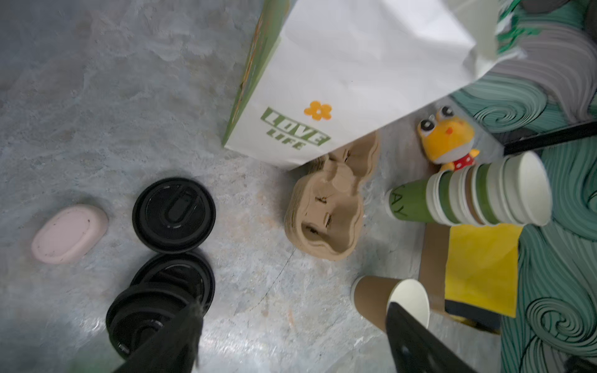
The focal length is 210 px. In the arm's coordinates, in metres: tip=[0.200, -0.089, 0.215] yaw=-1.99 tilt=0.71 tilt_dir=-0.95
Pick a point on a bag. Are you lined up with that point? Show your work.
Bag: pixel (351, 64)
Going straight down, the gripper lands at: (229, 252)
Offset right in the image ≈ 0.045 m
Offset up in the image ≈ 0.131 m
Image right, in the arm's axes = (cos(yaw), sin(yaw)) = (cos(-1.99), sin(-1.99)) = (-0.407, -0.913)
Image up, in the arm's axes = (-sin(yaw), cos(yaw)) = (0.913, -0.407)
Move = offset right · image right + offset up · image up = 0.045 · (-0.407, -0.913) + 0.131 · (0.913, -0.407) = (0.101, -0.094) m
Goal = tip + move = (0.200, -0.089) + (0.101, -0.094) = (0.301, -0.183) m
Distance to move = √(0.101² + (-0.094)²) = 0.138 m
Lined up (within 0.02 m)? 0.138 ≥ 0.02, so no
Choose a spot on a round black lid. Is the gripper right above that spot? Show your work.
Round black lid: pixel (175, 206)
Going straight down, the gripper lands at: (229, 252)
Offset right in the image ≈ -0.066 m
Offset up in the image ≈ 0.056 m
Image right, in the arm's axes = (cos(yaw), sin(yaw)) = (cos(-1.99), sin(-1.99)) = (-0.407, -0.913)
Image up, in the arm's axes = (-sin(yaw), cos(yaw)) = (0.913, -0.407)
Move = offset right · image right + offset up · image up = -0.066 · (-0.407, -0.913) + 0.056 · (0.913, -0.407) = (0.078, 0.037) m
Goal = tip + move = (0.200, -0.089) + (0.078, 0.037) = (0.278, -0.052) m
Distance to move = √(0.078² + 0.037²) = 0.086 m
Lined up (within 0.02 m)? 0.086 ≥ 0.02, so no
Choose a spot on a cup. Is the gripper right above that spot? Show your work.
Cup: pixel (374, 292)
Going straight down, the gripper lands at: (229, 252)
Offset right in the image ≈ 0.209 m
Offset up in the image ≈ -0.061 m
Image right, in the arm's axes = (cos(yaw), sin(yaw)) = (cos(-1.99), sin(-1.99)) = (-0.407, -0.913)
Image up, in the arm's axes = (-sin(yaw), cos(yaw)) = (0.913, -0.407)
Move = offset right · image right + offset up · image up = 0.209 · (-0.407, -0.913) + (-0.061) · (0.913, -0.407) = (-0.141, -0.166) m
Goal = tip + move = (0.200, -0.089) + (-0.141, -0.166) = (0.059, -0.255) m
Distance to move = √((-0.141)² + (-0.166)²) = 0.218 m
Lined up (within 0.02 m)? 0.218 ≥ 0.02, so no
